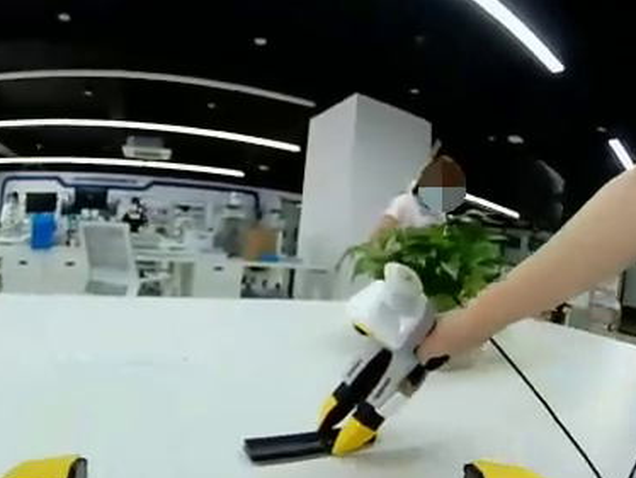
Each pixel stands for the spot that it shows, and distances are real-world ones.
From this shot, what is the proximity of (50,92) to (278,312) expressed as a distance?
3.908 m

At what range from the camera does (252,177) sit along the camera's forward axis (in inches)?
200.43

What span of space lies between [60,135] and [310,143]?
3606 mm

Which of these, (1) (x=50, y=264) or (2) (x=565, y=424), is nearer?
(2) (x=565, y=424)

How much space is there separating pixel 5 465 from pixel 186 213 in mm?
4870

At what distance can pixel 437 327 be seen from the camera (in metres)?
0.345

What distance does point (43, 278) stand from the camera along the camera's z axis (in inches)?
77.64

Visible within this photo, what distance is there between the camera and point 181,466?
0.272 meters

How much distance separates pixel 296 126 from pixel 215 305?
3.745m

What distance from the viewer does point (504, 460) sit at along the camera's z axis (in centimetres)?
32.7

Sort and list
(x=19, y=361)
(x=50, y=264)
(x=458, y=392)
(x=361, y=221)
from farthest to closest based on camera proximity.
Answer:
(x=361, y=221)
(x=50, y=264)
(x=458, y=392)
(x=19, y=361)

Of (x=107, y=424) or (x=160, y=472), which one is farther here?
(x=107, y=424)

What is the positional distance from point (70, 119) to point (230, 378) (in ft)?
16.107

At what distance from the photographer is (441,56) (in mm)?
2361

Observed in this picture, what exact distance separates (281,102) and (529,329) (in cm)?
335.9

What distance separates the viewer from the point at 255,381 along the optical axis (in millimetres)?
514

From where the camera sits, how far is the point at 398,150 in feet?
11.103

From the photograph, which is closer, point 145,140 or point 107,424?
point 107,424

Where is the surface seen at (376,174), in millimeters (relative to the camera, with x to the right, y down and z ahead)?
(552, -608, 3309)

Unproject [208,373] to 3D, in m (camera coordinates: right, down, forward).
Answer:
(-0.171, 0.210, 0.518)

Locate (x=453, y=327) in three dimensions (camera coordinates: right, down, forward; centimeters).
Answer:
(13.7, 8.5, 33.5)

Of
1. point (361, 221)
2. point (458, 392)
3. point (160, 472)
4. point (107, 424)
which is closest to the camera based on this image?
point (160, 472)

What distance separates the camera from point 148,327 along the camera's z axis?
0.711 meters
